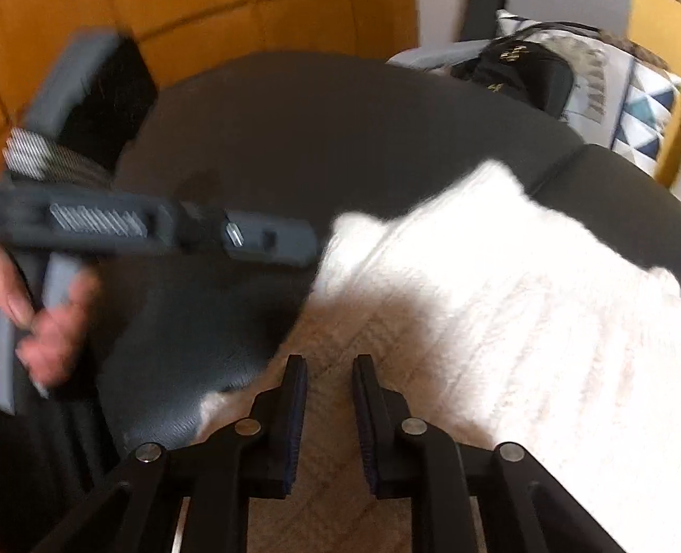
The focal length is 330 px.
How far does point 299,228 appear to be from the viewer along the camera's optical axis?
6.00 inches

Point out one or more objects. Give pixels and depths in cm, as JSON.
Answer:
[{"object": "white knitted garment", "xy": [520, 332], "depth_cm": 11.9}, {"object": "dark sofa seat", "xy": [334, 131], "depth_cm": 31.4}]

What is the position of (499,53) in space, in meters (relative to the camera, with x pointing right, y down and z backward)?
(0.377, -0.518, -0.564)

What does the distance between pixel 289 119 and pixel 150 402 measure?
32.8cm

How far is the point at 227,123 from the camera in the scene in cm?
37.9

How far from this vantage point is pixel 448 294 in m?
0.14

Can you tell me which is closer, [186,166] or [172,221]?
[172,221]

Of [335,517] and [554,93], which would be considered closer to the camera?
[335,517]

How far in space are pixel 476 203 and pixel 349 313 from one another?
0.09 metres

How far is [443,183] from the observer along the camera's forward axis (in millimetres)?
240

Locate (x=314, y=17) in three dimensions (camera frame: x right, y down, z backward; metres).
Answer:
(-0.071, -0.819, -0.790)

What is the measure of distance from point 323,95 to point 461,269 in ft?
1.16

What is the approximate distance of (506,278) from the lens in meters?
0.14

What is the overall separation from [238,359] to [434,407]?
0.11 metres

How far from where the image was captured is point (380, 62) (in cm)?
47.4

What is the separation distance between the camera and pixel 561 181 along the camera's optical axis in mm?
234

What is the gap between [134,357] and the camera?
0.18 meters

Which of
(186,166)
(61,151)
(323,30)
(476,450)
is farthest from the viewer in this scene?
(323,30)
